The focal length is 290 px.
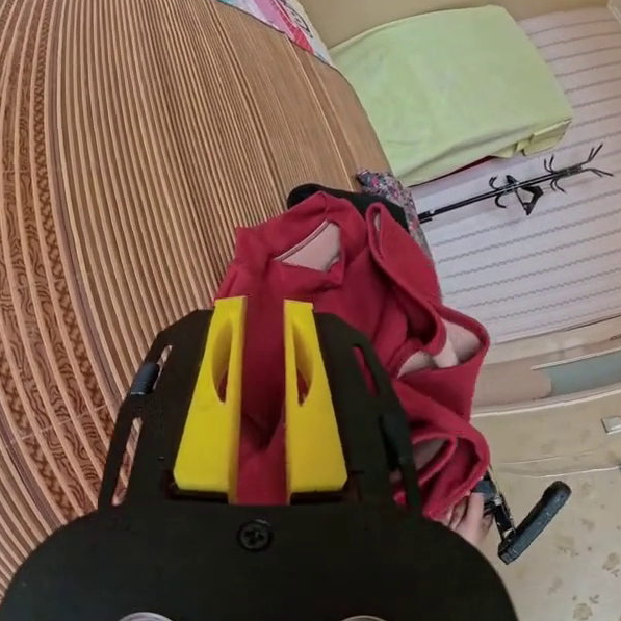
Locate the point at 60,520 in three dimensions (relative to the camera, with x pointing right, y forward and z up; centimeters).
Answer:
(-21.4, 15.6, -19.2)

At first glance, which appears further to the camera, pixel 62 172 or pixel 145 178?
pixel 145 178

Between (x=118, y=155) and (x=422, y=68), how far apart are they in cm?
224.0

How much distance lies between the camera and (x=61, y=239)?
0.685ft

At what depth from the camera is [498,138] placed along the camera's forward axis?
168.1 cm

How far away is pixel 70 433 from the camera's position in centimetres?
18.8

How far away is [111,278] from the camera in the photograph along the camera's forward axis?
24.8cm

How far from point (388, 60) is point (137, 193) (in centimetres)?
225.3

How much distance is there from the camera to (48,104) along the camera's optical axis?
0.191 metres

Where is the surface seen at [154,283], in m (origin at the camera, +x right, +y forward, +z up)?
(-0.169, 0.288, 0.030)

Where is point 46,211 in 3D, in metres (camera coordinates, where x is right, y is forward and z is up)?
(-0.249, 0.196, 0.097)

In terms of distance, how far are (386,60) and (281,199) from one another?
79.62 inches

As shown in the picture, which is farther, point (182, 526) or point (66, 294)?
point (66, 294)

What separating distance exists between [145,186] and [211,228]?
106 mm

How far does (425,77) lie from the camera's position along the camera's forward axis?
5.199ft

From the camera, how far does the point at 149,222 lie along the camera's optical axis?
0.961 feet

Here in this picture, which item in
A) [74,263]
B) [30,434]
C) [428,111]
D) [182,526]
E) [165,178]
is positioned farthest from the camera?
[428,111]

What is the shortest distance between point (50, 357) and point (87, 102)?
0.992 ft

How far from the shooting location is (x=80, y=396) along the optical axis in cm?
20.3

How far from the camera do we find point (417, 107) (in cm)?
167.7

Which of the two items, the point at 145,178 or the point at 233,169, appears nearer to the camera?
the point at 145,178

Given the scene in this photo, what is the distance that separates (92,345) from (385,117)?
2187 millimetres

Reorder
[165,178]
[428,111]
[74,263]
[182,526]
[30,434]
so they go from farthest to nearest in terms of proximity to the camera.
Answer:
[428,111] > [165,178] > [74,263] > [30,434] > [182,526]
